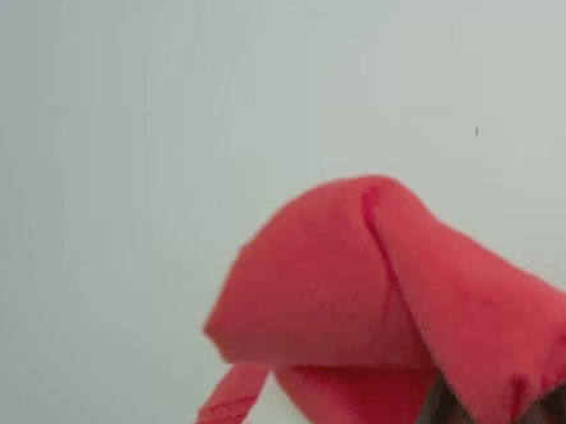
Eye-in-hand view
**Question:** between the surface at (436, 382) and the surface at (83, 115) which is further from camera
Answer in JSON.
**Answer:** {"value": "surface at (83, 115)"}

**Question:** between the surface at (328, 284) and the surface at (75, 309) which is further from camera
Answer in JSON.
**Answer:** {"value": "surface at (75, 309)"}

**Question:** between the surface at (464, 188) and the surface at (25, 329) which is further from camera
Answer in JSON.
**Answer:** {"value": "surface at (464, 188)"}

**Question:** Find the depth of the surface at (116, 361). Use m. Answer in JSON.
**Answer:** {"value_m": 0.587}

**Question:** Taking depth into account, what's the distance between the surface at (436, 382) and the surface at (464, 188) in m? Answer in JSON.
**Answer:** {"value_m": 0.592}

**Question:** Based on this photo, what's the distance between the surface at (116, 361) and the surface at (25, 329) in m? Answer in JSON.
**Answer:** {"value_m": 0.073}

